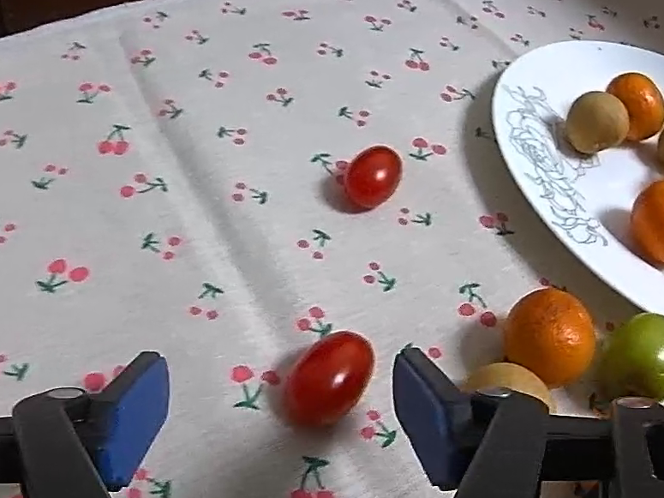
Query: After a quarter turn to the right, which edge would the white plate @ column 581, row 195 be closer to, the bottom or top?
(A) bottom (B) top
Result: (A) bottom
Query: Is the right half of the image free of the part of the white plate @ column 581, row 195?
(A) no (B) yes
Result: (A) no
